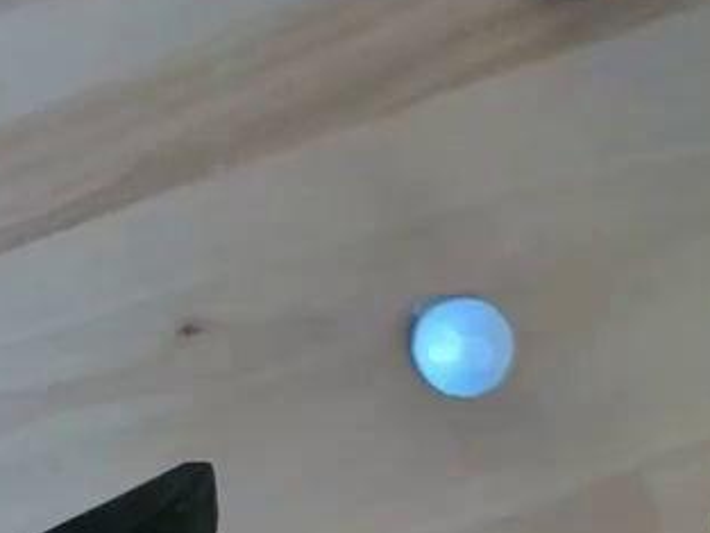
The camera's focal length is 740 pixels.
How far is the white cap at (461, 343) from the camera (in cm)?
13.3
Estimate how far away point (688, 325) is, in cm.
16.8
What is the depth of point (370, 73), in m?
0.159
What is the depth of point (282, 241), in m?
0.161
